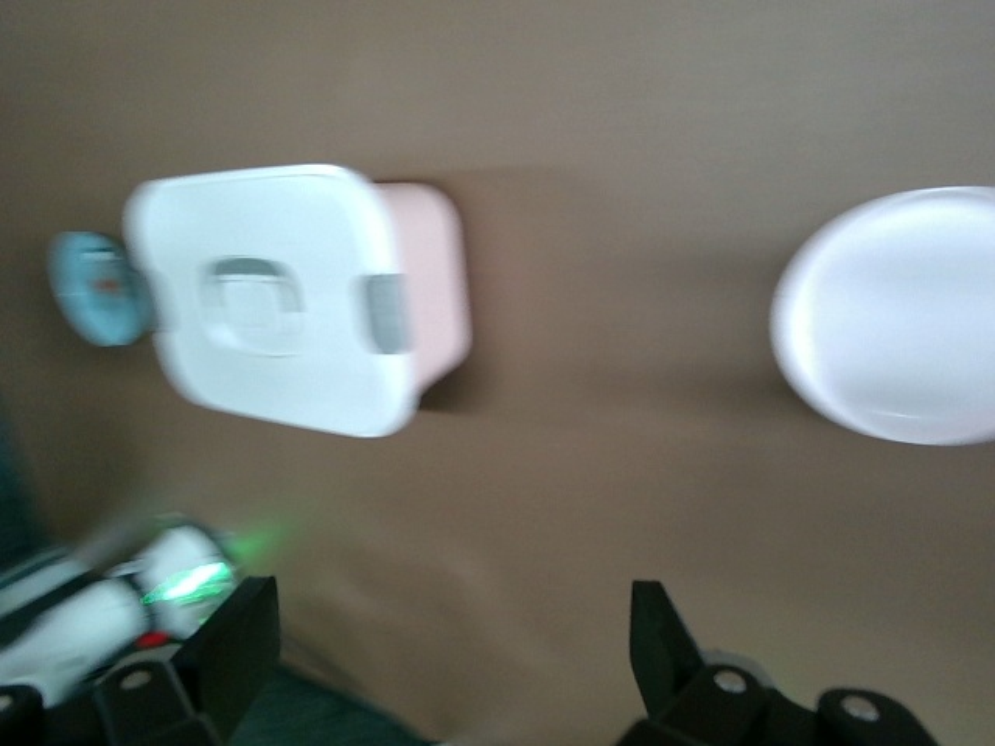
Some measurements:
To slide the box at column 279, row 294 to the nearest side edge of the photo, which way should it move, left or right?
Left
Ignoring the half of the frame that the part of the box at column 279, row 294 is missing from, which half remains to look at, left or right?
Left
